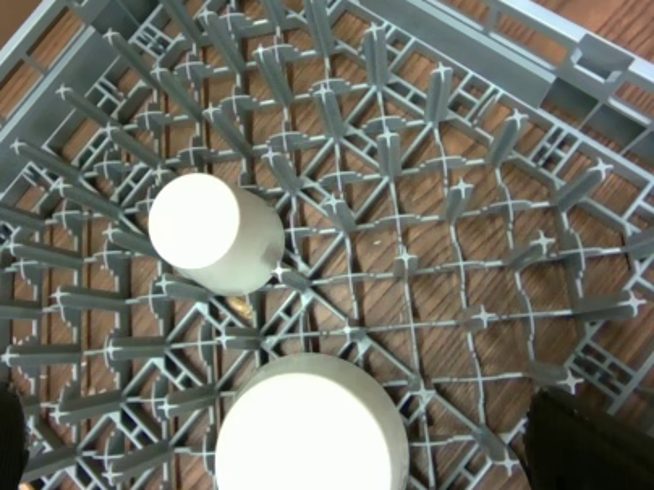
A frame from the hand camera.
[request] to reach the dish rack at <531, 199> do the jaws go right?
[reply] yes
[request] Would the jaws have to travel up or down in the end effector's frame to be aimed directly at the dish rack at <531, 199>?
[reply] down
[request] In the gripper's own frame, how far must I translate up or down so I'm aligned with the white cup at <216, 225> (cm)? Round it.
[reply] down: 6 cm
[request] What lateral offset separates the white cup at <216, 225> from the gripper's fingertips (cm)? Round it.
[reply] left: 3 cm
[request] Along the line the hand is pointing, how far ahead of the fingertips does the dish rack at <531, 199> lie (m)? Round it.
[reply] ~0.27 m
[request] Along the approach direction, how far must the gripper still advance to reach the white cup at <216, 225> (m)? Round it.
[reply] ~0.20 m
